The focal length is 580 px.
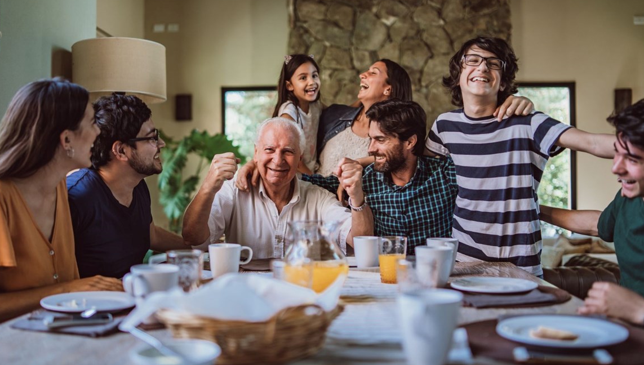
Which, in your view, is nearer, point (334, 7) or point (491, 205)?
point (491, 205)

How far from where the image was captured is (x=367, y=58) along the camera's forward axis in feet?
19.6

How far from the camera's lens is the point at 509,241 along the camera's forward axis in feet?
6.53

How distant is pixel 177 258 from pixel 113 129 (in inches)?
41.2

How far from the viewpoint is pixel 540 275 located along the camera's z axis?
2.08 metres

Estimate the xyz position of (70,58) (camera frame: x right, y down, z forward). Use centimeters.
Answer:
(-151, -74, 347)

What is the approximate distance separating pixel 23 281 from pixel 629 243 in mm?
1546

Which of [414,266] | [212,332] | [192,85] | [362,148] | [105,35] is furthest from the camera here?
[192,85]

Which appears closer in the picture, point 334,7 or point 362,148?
point 362,148

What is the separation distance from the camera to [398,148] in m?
2.27

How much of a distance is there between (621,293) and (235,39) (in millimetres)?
5640

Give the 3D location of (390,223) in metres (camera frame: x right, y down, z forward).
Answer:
(0.26, 0.16, 2.22)

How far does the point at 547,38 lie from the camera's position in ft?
20.0

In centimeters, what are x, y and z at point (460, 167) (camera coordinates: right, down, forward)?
(50, -6, 211)

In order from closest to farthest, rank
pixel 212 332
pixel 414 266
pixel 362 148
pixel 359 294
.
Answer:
pixel 212 332, pixel 414 266, pixel 359 294, pixel 362 148

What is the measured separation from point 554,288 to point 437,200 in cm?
88

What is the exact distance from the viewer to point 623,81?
19.9ft

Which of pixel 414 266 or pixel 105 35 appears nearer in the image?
pixel 414 266

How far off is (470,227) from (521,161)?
0.94 feet

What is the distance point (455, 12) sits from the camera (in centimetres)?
595

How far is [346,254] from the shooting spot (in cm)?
226

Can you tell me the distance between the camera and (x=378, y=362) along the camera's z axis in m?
0.86

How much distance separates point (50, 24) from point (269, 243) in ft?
6.38
